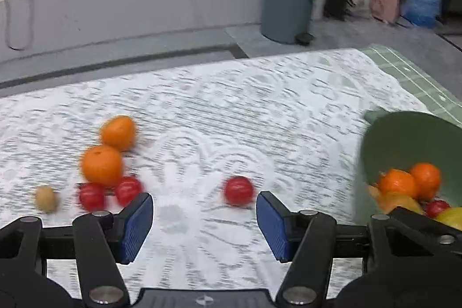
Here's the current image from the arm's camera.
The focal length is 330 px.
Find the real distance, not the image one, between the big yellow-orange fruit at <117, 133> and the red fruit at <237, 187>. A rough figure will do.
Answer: approx. 0.14 m
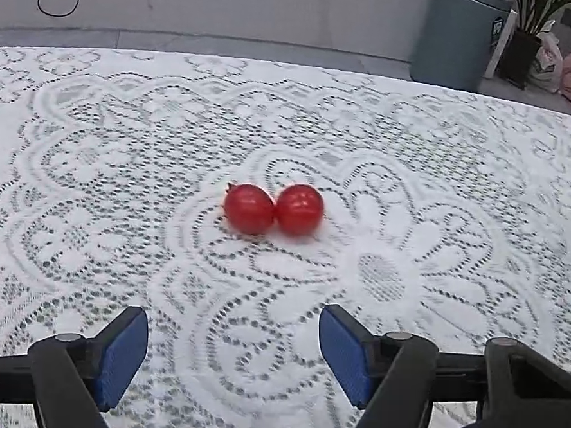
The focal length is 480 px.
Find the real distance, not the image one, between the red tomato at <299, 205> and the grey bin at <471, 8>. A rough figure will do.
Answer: approx. 1.33 m
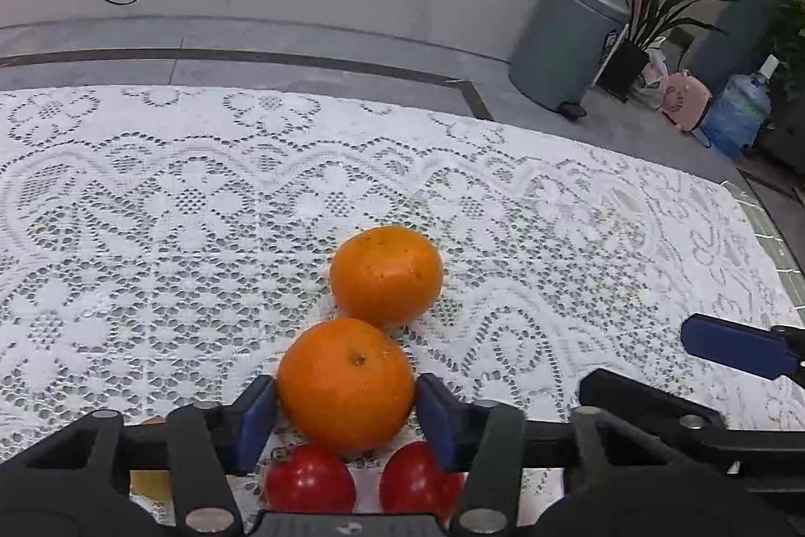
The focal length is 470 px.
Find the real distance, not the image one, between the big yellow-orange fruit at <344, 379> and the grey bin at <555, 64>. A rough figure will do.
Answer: approx. 1.36 m
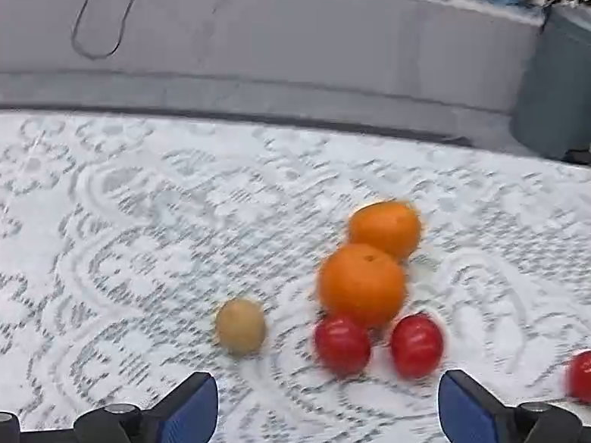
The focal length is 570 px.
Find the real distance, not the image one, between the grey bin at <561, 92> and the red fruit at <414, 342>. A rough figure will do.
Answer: approx. 1.37 m
